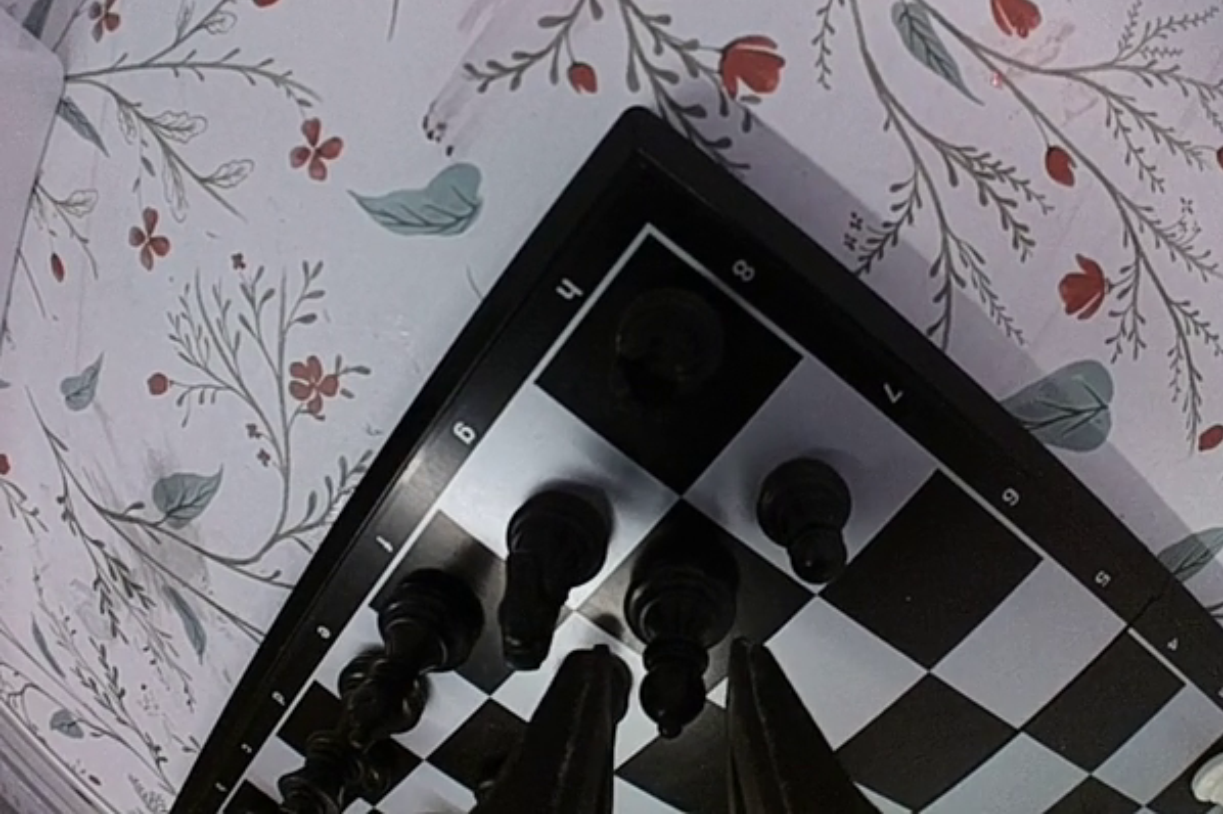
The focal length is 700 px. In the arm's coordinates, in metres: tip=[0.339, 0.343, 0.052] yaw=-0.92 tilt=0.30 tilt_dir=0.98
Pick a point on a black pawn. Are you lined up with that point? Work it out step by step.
Black pawn: pixel (806, 495)
Spot straight below the gripper: (667, 676)
Offset right in the image ≈ 0.021 m
Offset up in the image ≈ 0.021 m
Image right, in the arm's axes = (cos(yaw), sin(yaw)) = (cos(-0.92), sin(-0.92)) = (0.606, -0.796)
Image up, in the arm's axes = (-sin(yaw), cos(yaw)) = (0.796, 0.606)
Move = offset right × image right + offset up × image up = 0.021 × (0.606, -0.796) + 0.021 × (0.796, 0.606) = (0.029, -0.004) m
Goal = tip + move = (0.339, 0.343) + (0.029, -0.004) = (0.368, 0.339) m
Distance to move = √(0.029² + (-0.004)²) = 0.029 m
Lined up (within 0.02 m)? 0.029 ≥ 0.02, so no
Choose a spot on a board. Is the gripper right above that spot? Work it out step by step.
Board: pixel (1003, 659)
Spot straight below the gripper: (667, 676)
Offset right in the image ≈ 0.064 m
Offset up in the image ≈ -0.021 m (as if seen from straight overhead; perspective puts the point's pixel above the landing spot)
Image right, in the arm's axes = (cos(yaw), sin(yaw)) = (cos(-0.92), sin(-0.92)) = (0.606, -0.796)
Image up, in the arm's axes = (-sin(yaw), cos(yaw)) = (0.796, 0.606)
Move = offset right × image right + offset up × image up = 0.064 × (0.606, -0.796) + (-0.021) × (0.796, 0.606) = (0.022, -0.064) m
Goal = tip + move = (0.339, 0.343) + (0.022, -0.064) = (0.361, 0.279) m
Distance to move = √(0.022² + (-0.064)²) = 0.068 m
Lined up (within 0.02 m)? 0.068 ≥ 0.02, so no
